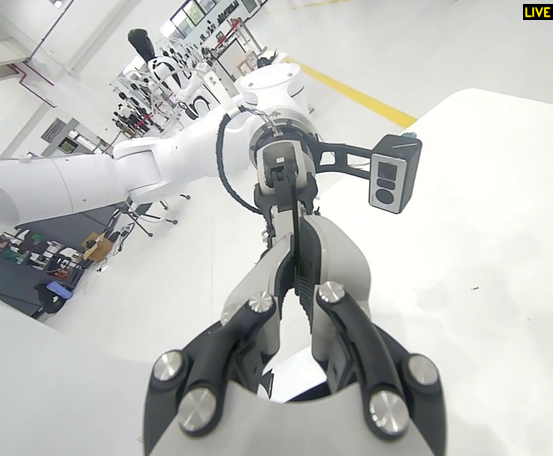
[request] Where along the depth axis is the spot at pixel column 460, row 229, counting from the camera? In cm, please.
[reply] 47 cm
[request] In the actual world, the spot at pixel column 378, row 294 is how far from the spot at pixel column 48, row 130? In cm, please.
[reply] 808 cm
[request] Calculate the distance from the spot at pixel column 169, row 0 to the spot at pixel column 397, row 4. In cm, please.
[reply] 551 cm
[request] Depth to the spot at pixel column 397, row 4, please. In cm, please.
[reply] 287 cm
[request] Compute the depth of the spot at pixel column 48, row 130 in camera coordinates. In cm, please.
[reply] 614 cm
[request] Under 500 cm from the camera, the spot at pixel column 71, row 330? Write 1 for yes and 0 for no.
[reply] 1
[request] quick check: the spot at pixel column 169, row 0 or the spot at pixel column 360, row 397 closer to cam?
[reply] The spot at pixel column 360, row 397
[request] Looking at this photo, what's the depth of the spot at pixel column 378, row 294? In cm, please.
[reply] 50 cm
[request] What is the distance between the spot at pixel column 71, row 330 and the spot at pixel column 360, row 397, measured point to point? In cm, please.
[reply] 449 cm
